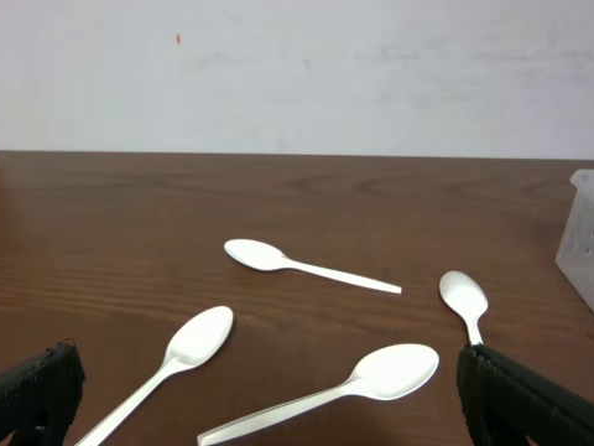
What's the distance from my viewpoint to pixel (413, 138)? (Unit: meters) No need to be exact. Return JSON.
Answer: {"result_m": 0.59}
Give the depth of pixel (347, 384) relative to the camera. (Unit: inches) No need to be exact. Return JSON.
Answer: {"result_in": 11}
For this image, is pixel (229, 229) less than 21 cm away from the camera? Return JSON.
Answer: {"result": false}
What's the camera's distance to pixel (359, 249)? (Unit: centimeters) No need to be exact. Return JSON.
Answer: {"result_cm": 41}
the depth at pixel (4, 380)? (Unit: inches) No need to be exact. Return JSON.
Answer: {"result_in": 3}
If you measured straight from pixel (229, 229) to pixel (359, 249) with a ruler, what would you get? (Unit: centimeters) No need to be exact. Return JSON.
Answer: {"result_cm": 14}
